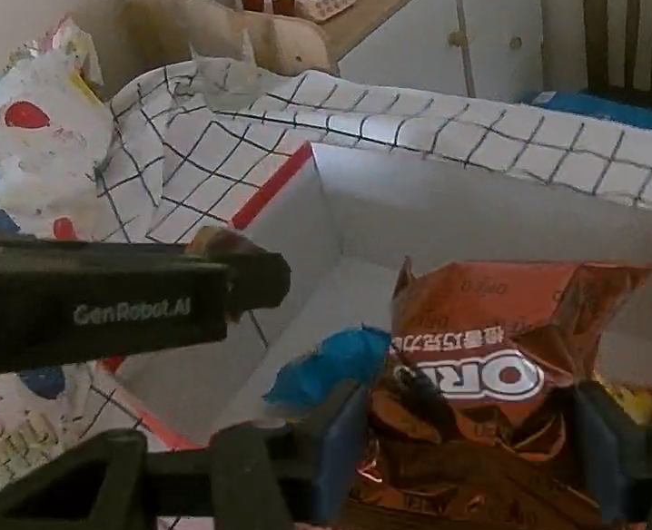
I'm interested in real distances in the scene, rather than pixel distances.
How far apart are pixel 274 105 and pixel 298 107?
2.7cm

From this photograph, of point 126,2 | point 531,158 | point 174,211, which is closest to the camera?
point 531,158

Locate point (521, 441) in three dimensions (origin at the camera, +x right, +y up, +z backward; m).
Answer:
(0.034, -0.032, -0.116)

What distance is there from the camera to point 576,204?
0.347 m

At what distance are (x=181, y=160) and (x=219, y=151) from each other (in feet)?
0.128

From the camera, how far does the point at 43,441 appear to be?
40.0 cm

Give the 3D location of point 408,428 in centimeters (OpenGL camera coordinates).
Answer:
(1.5, -3.1, -12.6)

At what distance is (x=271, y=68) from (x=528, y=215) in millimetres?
440

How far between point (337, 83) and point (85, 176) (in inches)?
10.79

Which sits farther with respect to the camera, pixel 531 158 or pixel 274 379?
pixel 531 158

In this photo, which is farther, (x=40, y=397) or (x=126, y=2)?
(x=126, y=2)

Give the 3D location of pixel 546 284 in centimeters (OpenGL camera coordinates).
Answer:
(4.5, -0.4, -13.5)

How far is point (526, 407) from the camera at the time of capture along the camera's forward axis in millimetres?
118

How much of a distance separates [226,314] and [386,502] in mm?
77

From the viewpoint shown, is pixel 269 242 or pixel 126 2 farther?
pixel 126 2

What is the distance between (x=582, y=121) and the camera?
550 mm

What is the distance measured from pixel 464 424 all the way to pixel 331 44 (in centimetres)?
64.9

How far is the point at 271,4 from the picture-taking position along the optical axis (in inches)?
29.24

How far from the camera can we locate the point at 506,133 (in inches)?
22.17

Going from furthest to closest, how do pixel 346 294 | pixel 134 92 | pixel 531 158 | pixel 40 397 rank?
pixel 134 92, pixel 531 158, pixel 346 294, pixel 40 397

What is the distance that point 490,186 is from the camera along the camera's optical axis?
0.378 m

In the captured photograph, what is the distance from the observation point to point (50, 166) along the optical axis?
57.9 cm

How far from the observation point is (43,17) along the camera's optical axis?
766mm
